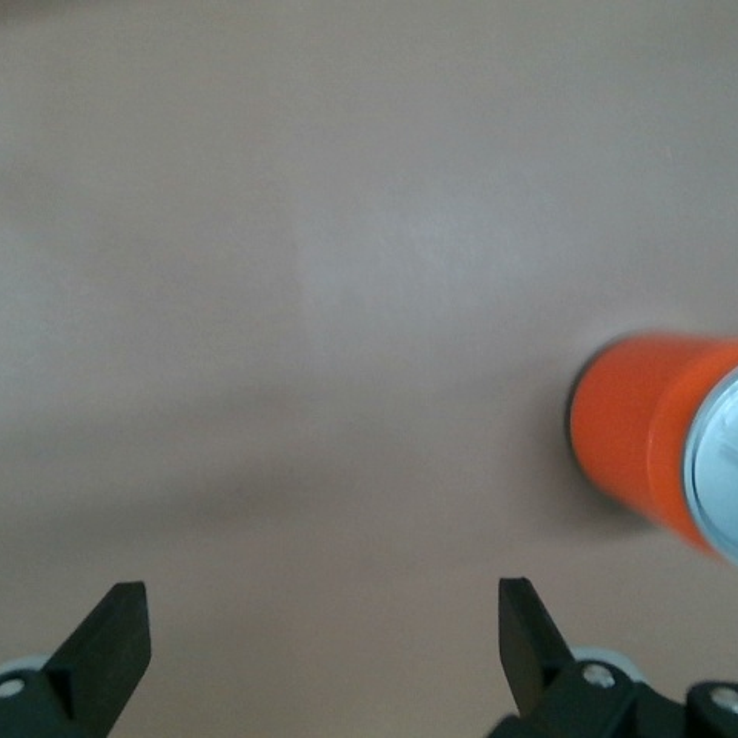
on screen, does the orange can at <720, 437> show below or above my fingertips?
above
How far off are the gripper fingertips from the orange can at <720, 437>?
14.7 inches
